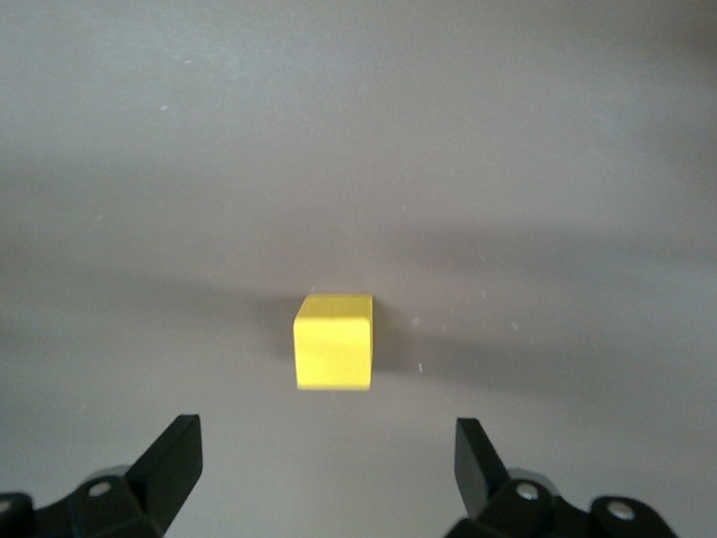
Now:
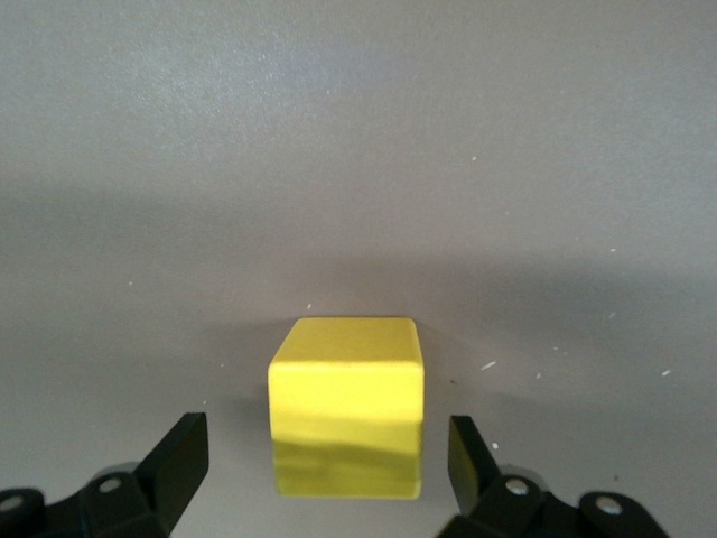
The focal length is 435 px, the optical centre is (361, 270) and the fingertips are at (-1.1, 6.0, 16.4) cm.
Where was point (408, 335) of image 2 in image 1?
[367, 304]
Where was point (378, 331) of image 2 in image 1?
[352, 301]
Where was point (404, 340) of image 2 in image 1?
[364, 306]
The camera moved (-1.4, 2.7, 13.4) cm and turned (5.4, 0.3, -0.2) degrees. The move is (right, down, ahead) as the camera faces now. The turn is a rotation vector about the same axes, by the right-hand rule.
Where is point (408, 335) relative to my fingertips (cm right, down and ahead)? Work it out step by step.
Match in image 1: (367, 304)
Lens distortion: small
Corrected for the turn = (367, 304) rotated by (-5.4, -0.3, 0.2) degrees = (365, 346)
Disparity in x = 365 - 408 = -43 px
Pixels from centre = 365 - 361 = 4 px
Depth = (focal length · move right - pixels from centre · move ahead) / disparity = (435 · (-1.4) - 4 · 13.4) / (-43) = (-609 - 53.6) / (-43) = -662.6 / (-43) = 15.4 cm
Right of the camera = (x - centre x) · depth / focal length = (408 - 361) · 15.4 / 435 = 1.7 cm
Down from the camera = (y - centre y) · depth / focal length = (335 - 270) · 15.4 / 435 = 2.3 cm
From the fingertips = (right, down, depth) - fingertips = (1.7, 2.3, 15.4) - (-1.1, 6.0, 16.4) = (2.8, -3.7, -1.0) cm
If I closed now, would that point be between the fingertips? no
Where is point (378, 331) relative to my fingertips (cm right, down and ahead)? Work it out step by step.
Match in image 1: (352, 301)
Lens distortion: small
Corrected for the turn = (352, 301) rotated by (-5.4, -0.3, 0.2) degrees = (349, 343)
Disparity in x = 349 - 378 = -29 px
Pixels from centre = 349 - 361 = -12 px
Depth = (focal length · move right - pixels from centre · move ahead) / disparity = (435 · (-1.4) - (-12) · 13.4) / (-29) = (-609 - (-160.8)) / (-29) = -448.2 / (-29) = 15.5 cm
Right of the camera = (x - centre x) · depth / focal length = (378 - 361) · 15.5 / 435 = 0.6 cm
Down from the camera = (y - centre y) · depth / focal length = (331 - 270) · 15.5 / 435 = 2.2 cm
From the fingertips = (right, down, depth) - fingertips = (0.6, 2.2, 15.5) - (-1.1, 6.0, 16.4) = (1.7, -3.8, -0.9) cm
If I closed now, would that point be between the fingertips? no
